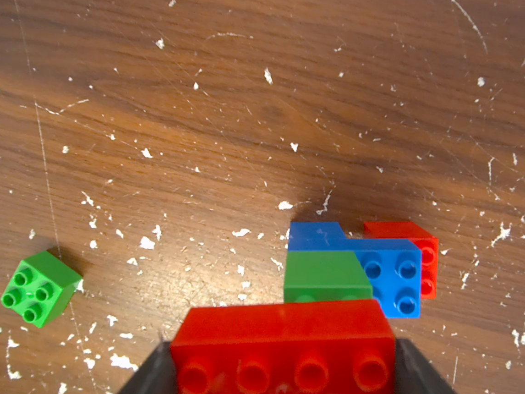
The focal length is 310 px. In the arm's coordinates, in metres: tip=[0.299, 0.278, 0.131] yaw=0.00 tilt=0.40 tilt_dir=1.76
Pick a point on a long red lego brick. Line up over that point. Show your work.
Long red lego brick: pixel (283, 371)
Spot straight below the gripper: (277, 362)
Error right in the picture ≈ 0.002 m
Error up in the picture ≈ 0.006 m, after correcting for the viewing angle (in raw pixels, the point is below the landing spot)
Picture right, in the arm's axes = (cos(yaw), sin(yaw)) = (cos(0.00), sin(0.00)) = (1.000, 0.000)
Picture up, in the arm's axes = (-sin(yaw), cos(yaw)) = (0.000, 1.000)
Move = error right * picture right + error up * picture up = 0.002 * (1.000, 0.000) + 0.006 * (0.000, 1.000) = (0.002, 0.006) m
Goal = tip + move = (0.299, 0.278) + (0.002, 0.006) = (0.301, 0.284) m
Length of the move = sqrt(0.002^2 + 0.006^2) = 0.006 m
Already lined up (within 0.02 m)? 0.006 < 0.02, so yes
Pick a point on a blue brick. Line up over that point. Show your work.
Blue brick: pixel (391, 259)
Spot straight below the gripper: (277, 362)
Error right in the picture ≈ 0.048 m
Error up in the picture ≈ 0.016 m
Picture right, in the arm's axes = (cos(yaw), sin(yaw)) = (cos(0.00), sin(0.00)) = (1.000, 0.000)
Picture up, in the arm's axes = (-sin(yaw), cos(yaw)) = (0.000, 1.000)
Move = error right * picture right + error up * picture up = 0.048 * (1.000, 0.000) + 0.016 * (0.000, 1.000) = (0.048, 0.016) m
Goal = tip + move = (0.299, 0.278) + (0.048, 0.016) = (0.347, 0.294) m
Length of the move = sqrt(0.048^2 + 0.016^2) = 0.051 m
Already lined up (within 0.02 m)? 0.051 >= 0.02, so no
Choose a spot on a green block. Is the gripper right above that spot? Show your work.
Green block: pixel (42, 285)
Spot straight below the gripper: (277, 362)
Error right in the picture ≈ -0.160 m
Error up in the picture ≈ -0.017 m, after correcting for the viewing angle (in raw pixels, the point is above the landing spot)
Picture right, in the arm's axes = (cos(yaw), sin(yaw)) = (cos(0.00), sin(0.00)) = (1.000, 0.000)
Picture up, in the arm's axes = (-sin(yaw), cos(yaw)) = (0.000, 1.000)
Move = error right * picture right + error up * picture up = -0.160 * (1.000, 0.000) + (-0.017) * (0.000, 1.000) = (-0.160, -0.017) m
Goal = tip + move = (0.299, 0.278) + (-0.160, -0.017) = (0.139, 0.261) m
Length of the move = sqrt((-0.160)^2 + (-0.017)^2) = 0.161 m
Lined up (within 0.02 m)? 0.161 >= 0.02, so no
